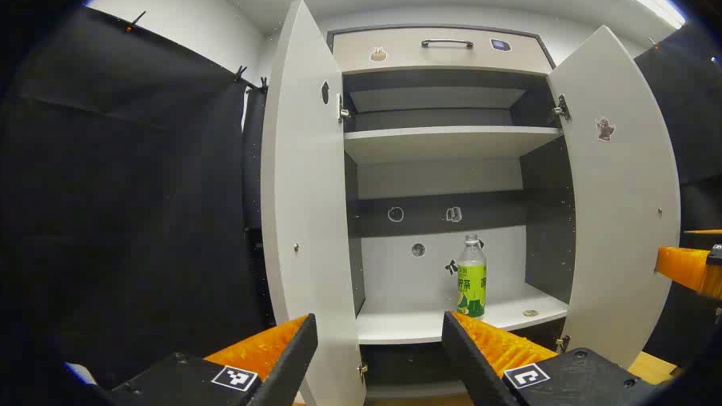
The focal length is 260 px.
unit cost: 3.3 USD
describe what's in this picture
A gripper with orange fingers is in front of an open cabinet with a bottle with a green label on one of its shelves, and dark sheets hang to the side.

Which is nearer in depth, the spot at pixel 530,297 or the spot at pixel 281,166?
the spot at pixel 281,166

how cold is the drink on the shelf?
Can't tell from a photo.

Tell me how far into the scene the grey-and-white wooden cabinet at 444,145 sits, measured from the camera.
around 544 mm

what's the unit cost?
The unit cost is 3.3 USD.

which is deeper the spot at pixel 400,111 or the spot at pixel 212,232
the spot at pixel 212,232

